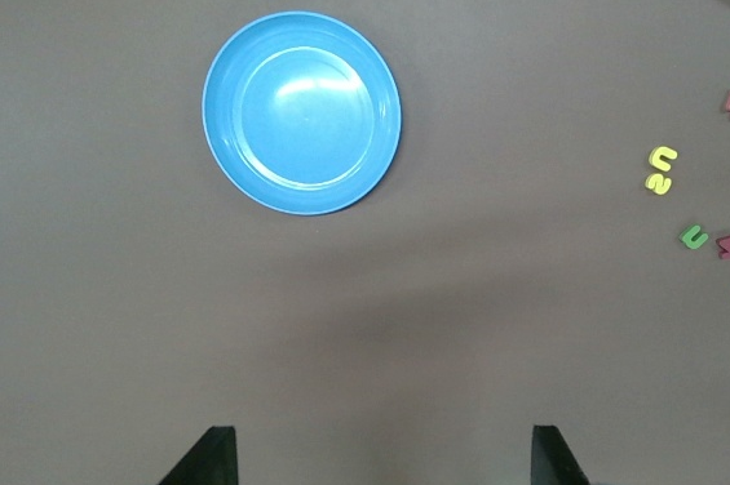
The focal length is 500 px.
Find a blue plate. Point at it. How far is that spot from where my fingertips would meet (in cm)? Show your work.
Where the fingertips would meet: pixel (386, 437), depth: about 16.4 cm
Blue plate: pixel (302, 110), depth: about 51.2 cm
Forward = object depth - fingertip depth = 51.2 - 16.4 = 34.8 cm
Right of the fingertips: about -10.7 cm
Down from the fingertips: about -20.4 cm
Total distance = sqrt(forward^2 + right^2 + down^2) = sqrt(34.8^2 + (-10.7)^2 + (-20.4)^2) = 41.7 cm
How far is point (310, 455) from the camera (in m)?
0.617
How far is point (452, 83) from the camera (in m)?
0.516
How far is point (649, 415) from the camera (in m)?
0.618
